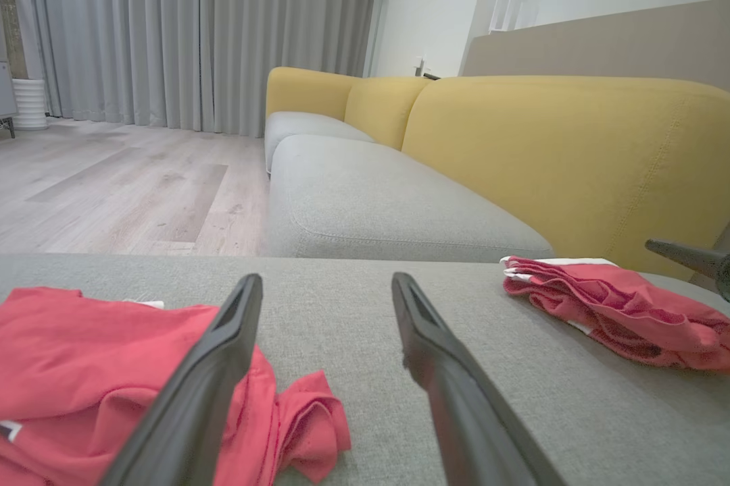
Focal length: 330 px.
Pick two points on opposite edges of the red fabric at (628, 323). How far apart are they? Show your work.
Real size ≈ 6.2 cm
Endpoints: (615, 352), (648, 282)
Size in the image = √((648 − 615)² + (352 − 282)²) = 77 px
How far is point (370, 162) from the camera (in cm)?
97.7
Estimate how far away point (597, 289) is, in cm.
26.5
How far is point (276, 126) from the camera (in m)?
1.834
